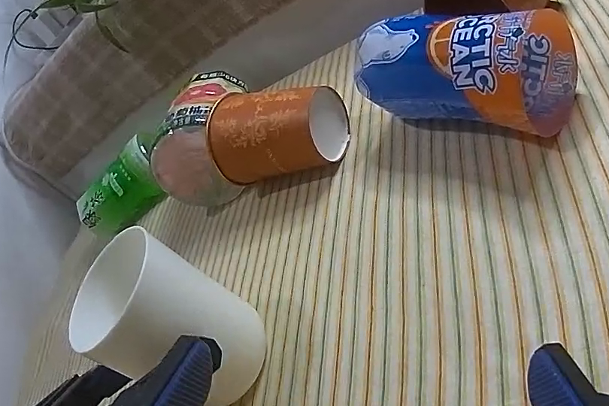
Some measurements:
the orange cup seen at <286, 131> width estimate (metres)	0.057
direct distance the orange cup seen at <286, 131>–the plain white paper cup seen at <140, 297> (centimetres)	14.7
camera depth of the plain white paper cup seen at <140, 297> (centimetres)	19.0
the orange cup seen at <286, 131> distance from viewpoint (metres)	0.292
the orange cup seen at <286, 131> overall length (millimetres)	100
